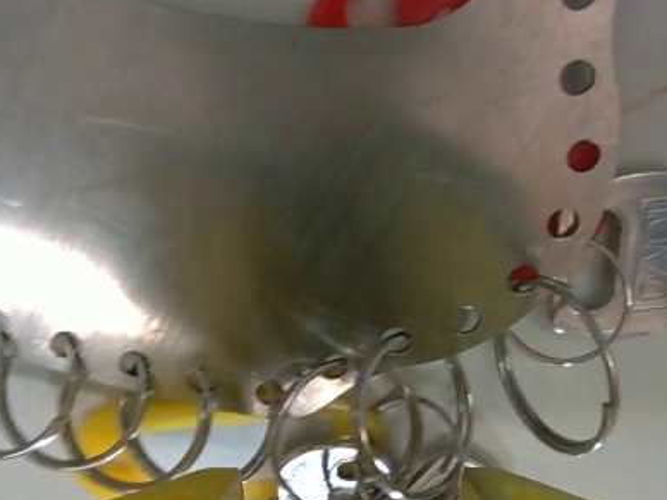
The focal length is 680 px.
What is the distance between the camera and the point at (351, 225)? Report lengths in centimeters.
9.1 centimeters.
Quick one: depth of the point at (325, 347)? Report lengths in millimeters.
99 millimeters.
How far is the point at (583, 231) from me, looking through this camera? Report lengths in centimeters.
9.2 centimeters.
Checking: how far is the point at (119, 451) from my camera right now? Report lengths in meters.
0.098 meters.
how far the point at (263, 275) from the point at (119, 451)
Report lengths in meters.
0.034 meters.
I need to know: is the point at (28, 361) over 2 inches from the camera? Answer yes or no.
Yes.
